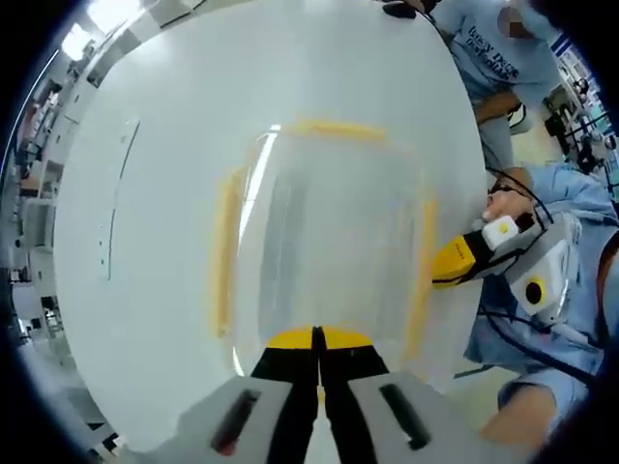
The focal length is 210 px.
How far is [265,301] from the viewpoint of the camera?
0.635 feet

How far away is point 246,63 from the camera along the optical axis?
220mm

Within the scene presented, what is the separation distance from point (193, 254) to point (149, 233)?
88 millimetres

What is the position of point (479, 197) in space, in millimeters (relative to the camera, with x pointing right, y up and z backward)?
(203, 41, -189)

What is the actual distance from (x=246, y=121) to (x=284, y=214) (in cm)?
12.7

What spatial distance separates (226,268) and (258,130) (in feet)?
0.517

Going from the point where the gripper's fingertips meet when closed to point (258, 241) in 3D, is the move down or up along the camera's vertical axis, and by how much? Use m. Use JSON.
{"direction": "up", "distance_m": 0.040}

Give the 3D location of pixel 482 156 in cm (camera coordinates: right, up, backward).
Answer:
(22.7, 10.1, -19.2)

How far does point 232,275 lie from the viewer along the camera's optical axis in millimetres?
197

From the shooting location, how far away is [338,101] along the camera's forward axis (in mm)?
206

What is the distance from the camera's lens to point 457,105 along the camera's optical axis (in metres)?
0.199

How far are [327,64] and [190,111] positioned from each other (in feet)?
0.677

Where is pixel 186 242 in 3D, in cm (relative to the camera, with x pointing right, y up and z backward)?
(-14.9, -1.3, -20.3)

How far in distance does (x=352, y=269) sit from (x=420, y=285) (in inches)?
3.00

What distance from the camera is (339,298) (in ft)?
0.624

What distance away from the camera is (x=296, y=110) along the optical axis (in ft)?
0.680

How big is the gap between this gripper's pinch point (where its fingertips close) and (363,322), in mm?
91

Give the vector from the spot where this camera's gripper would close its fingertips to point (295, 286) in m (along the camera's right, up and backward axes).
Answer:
(-0.016, -0.004, -0.069)

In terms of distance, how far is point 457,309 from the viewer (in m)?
0.181

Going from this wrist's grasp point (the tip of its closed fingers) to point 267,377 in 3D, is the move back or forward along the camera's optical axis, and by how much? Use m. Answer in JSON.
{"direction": "back", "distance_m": 0.069}

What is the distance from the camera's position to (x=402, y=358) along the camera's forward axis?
0.181 m

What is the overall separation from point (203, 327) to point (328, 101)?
0.996ft
